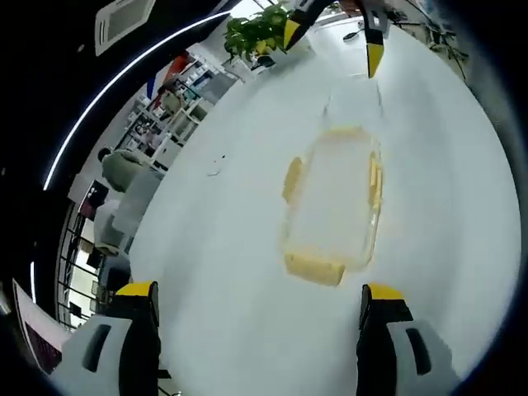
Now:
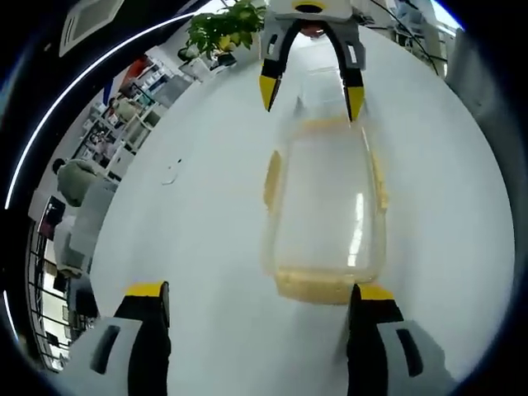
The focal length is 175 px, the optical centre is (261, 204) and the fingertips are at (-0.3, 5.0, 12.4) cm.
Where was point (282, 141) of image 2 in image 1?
[307, 148]
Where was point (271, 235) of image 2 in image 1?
[287, 224]
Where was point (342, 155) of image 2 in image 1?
[353, 162]
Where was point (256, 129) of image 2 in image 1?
[291, 132]
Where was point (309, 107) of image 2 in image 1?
[333, 117]
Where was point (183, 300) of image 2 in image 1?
[210, 282]
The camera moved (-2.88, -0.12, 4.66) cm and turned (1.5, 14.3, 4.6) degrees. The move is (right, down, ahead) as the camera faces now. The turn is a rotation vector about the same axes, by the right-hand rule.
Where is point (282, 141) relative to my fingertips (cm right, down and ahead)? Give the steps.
In image 1: (307, 148)
Lens distortion: too large to triangulate
Estimated depth ≈ 22.6 cm
Right of the camera ≈ 2.9 cm
Down from the camera ≈ -8.5 cm
From the fingertips = (right, down, depth) - fingertips = (2.9, -8.5, 22.6) - (-0.3, 5.0, 12.4) = (3.2, -13.5, 10.2) cm
Between the fingers? no
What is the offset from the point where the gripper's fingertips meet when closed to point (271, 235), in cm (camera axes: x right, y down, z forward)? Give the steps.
In image 1: (287, 224)
Lens distortion: small
Corrected for the turn = (287, 224) rotated by (-1.5, -14.3, -4.6) degrees = (245, 228)
Parallax in x = 245 - 271 = -26 px
Pixels from centre = 245 - 261 = -16 px
Depth = (focal length × move right - pixels from centre × move ahead) / parallax = (175 × (-2.88) - (-16) × 4.66) / (-26) = (-504 - (-74.56)) / (-26) = -429.44 / (-26) = 16.5 cm
Right of the camera = (x - centre x) × depth / focal length = (271 - 261) × 16.5 / 175 = 0.9 cm
Down from the camera = (y - centre y) × depth / focal length = (235 - 204) × 16.5 / 175 = 2.9 cm
From the fingertips = (right, down, depth) - fingertips = (0.9, 2.9, 16.5) - (-0.3, 5.0, 12.4) = (1.2, -2.1, 4.1) cm
Between the fingers? no
